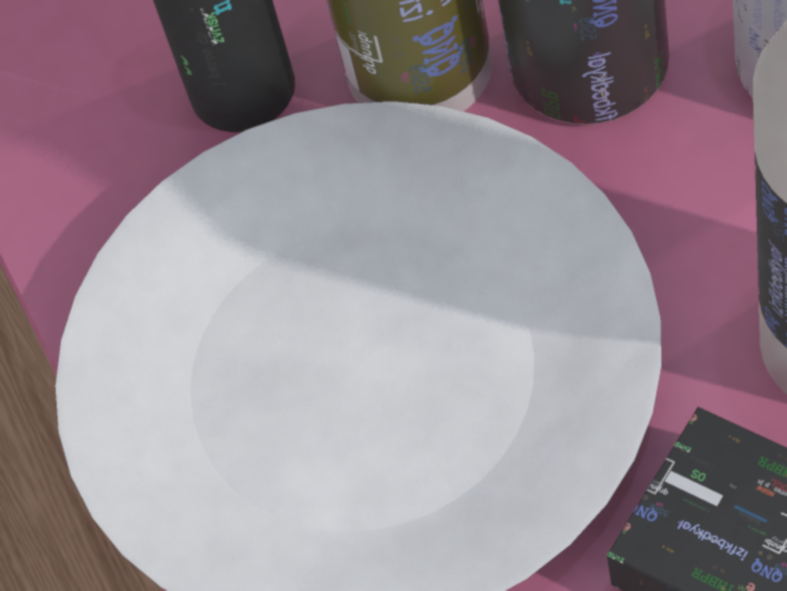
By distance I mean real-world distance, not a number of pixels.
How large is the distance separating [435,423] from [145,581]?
873mm

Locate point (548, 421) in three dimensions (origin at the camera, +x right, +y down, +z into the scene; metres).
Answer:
(0.066, 0.053, 1.045)

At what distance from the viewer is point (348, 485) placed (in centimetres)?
104.7

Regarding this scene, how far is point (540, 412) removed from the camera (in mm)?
1049

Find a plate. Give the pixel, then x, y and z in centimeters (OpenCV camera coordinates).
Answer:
[359,359], at (-1.5, 2.8, 107.8)

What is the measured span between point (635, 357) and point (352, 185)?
0.162 metres

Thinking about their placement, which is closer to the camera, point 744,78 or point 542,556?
point 542,556

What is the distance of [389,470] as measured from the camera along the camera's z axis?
3.437 feet

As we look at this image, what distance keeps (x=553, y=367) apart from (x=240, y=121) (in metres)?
0.200

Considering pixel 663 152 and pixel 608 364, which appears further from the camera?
pixel 663 152

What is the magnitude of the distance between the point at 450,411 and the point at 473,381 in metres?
0.017

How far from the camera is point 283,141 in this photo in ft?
3.689

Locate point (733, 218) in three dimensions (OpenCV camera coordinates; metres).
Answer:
(0.151, -0.034, 1.093)

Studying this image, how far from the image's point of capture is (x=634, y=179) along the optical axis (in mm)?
1111

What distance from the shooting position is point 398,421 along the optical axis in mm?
1059

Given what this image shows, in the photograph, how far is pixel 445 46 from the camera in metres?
1.098

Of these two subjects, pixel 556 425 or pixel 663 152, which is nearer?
pixel 556 425

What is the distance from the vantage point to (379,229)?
3.645ft
